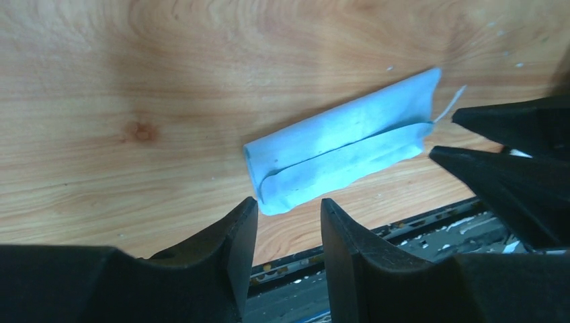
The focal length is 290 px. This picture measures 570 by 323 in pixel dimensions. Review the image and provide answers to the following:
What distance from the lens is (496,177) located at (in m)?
0.158

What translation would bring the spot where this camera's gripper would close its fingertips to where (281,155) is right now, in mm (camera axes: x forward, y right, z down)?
(23, -5, -24)

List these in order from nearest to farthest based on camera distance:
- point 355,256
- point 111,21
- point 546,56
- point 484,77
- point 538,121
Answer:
point 355,256
point 111,21
point 538,121
point 484,77
point 546,56

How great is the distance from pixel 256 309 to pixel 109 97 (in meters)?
0.198

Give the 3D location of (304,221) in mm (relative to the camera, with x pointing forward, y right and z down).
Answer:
(212, 10, 42)

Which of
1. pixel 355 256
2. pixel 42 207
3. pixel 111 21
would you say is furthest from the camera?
pixel 42 207

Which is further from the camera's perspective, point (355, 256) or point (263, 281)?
point (263, 281)

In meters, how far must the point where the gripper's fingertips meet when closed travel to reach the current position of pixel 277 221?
0.056

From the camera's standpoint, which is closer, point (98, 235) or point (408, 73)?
point (98, 235)

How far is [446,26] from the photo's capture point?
17.8 centimetres

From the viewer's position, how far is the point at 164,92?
12.9cm

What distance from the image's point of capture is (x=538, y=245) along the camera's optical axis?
0.536 feet

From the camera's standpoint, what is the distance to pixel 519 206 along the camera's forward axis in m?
0.162

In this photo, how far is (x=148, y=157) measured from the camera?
0.460ft

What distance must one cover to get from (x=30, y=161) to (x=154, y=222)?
6.2 centimetres

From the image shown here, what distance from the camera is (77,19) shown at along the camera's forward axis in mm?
104

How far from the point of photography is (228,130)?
5.94 inches

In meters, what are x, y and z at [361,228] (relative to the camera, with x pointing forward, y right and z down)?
(0.100, 0.025, 0.022)

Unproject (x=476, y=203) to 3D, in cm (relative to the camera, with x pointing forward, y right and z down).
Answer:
(32.6, 21.2, 4.4)

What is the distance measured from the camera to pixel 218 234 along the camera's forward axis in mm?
92

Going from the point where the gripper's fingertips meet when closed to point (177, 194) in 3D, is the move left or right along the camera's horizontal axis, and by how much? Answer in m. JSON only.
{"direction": "left", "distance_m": 0.061}

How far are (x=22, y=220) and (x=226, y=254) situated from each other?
118 millimetres

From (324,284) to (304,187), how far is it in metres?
0.124

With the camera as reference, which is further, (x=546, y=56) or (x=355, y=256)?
(x=546, y=56)

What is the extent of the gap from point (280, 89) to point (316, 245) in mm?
135

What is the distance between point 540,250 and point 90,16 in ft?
0.809

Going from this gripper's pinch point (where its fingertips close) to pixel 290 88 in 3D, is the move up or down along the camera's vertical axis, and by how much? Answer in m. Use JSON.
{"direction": "up", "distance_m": 0.059}
